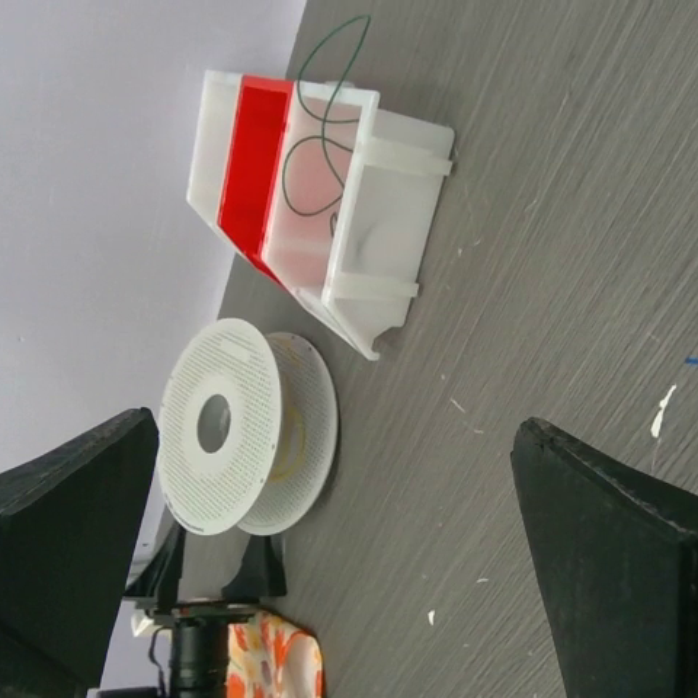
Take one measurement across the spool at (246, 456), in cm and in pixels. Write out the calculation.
Real size: about 17.3 cm
Edges: (242, 528), (254, 327)
Size in the image = sqrt((254 - 242)^2 + (528 - 327)^2) = 201 px
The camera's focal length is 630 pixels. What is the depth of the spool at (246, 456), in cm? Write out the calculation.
Depth = focal length * real size / size in the image = 630 * 17.3 / 201 = 54.2 cm
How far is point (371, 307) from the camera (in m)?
0.45
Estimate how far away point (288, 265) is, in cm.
52.7
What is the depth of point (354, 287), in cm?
43.3
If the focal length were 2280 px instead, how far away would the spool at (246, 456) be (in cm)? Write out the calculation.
Depth = focal length * real size / size in the image = 2280 * 17.3 / 201 = 196.2 cm
